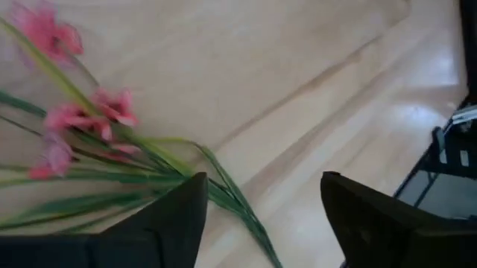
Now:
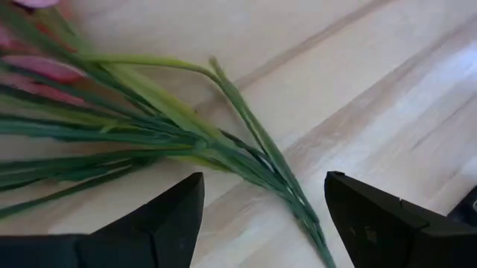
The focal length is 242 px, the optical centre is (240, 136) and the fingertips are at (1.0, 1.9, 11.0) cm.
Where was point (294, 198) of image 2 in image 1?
[249, 216]
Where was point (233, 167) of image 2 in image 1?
[209, 197]
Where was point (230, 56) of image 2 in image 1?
[208, 135]
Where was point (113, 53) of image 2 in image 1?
[149, 136]
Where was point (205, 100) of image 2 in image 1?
[192, 159]
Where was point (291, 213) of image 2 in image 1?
[248, 228]
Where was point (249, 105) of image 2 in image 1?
[218, 160]
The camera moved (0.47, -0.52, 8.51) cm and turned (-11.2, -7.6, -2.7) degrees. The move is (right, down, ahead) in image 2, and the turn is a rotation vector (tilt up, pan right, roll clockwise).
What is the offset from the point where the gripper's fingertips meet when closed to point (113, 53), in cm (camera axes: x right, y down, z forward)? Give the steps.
In image 1: (149, 136)
Lens distortion: small
With the camera's turn undone = (149, 136) rotated by (11.2, 7.6, 2.7) degrees = (184, 85)
Shift in x = 184 − 113 = 71 px
Pixels from centre = 184 − 240 = -56 px
Depth = (focal length × move right − pixels from centre × move ahead) ÷ shift = (242 × 0.47 − (-56) × 8.51) ÷ 71 = (113.74 − (-476.56)) ÷ 71 = 590.3 ÷ 71 = 8.3 cm
Right of the camera = (x − centre x) × depth ÷ focal length = (113 − 240) × 8.3 ÷ 242 = -4.4 cm
Down from the camera = (y − centre y) × depth ÷ focal length = (53 − 136) × 8.3 ÷ 242 = -2.8 cm
Offset = (right, down, depth) − fingertips = (-4.4, -2.8, 8.3) − (1.0, 1.9, 11.0) = (-5.4, -4.7, -2.7) cm
Is that point where the fingertips would close? no
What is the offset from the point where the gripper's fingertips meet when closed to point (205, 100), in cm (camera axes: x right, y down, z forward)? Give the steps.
In image 1: (192, 159)
Lens distortion: small
With the camera's turn undone = (192, 159) rotated by (11.2, 7.6, 2.7) degrees = (225, 110)
Shift in x = 225 − 205 = 20 px
Pixels from centre = 225 − 240 = -15 px
Depth = (focal length × move right − pixels from centre × move ahead) ÷ shift = (242 × 0.47 − (-15) × 8.51) ÷ 20 = (113.74 − (-127.65)) ÷ 20 = 241.39 ÷ 20 = 12.1 cm
Right of the camera = (x − centre x) × depth ÷ focal length = (205 − 240) × 12.1 ÷ 242 = -1.8 cm
Down from the camera = (y − centre y) × depth ÷ focal length = (100 − 136) × 12.1 ÷ 242 = -1.8 cm
Offset = (right, down, depth) − fingertips = (-1.8, -1.8, 12.1) − (1.0, 1.9, 11.0) = (-2.8, -3.7, 1.1) cm
Is that point where the fingertips would close? no
